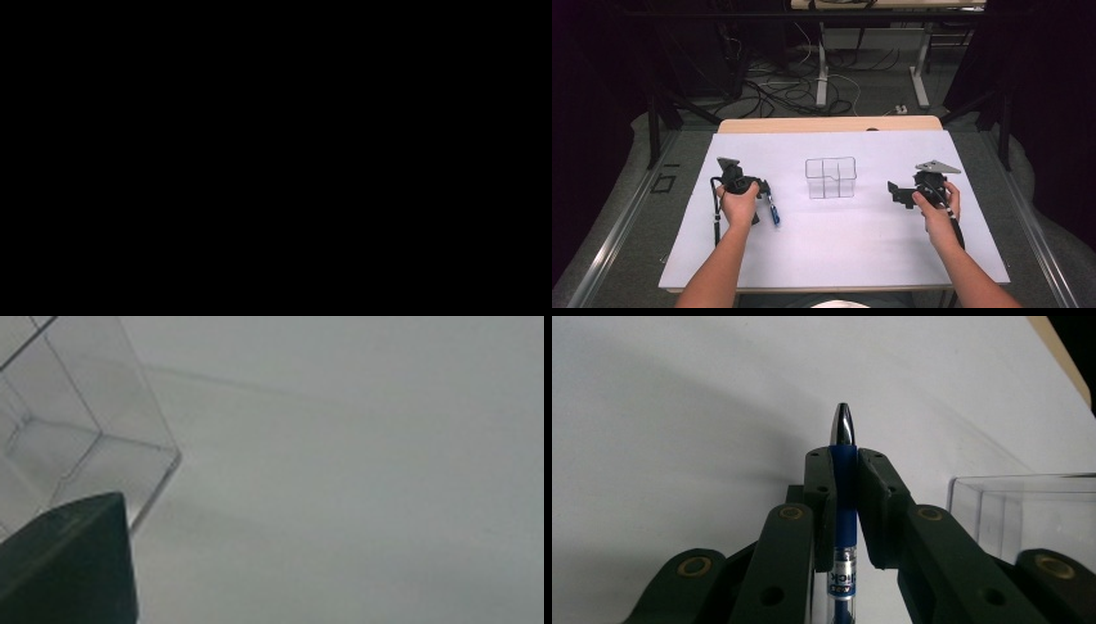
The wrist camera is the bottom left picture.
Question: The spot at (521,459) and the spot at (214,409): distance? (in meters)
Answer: 0.135

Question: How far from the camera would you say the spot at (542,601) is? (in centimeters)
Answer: 17.7

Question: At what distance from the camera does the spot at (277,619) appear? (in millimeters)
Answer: 193

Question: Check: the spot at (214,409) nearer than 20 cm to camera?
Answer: No.

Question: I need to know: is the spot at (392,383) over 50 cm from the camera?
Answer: No.

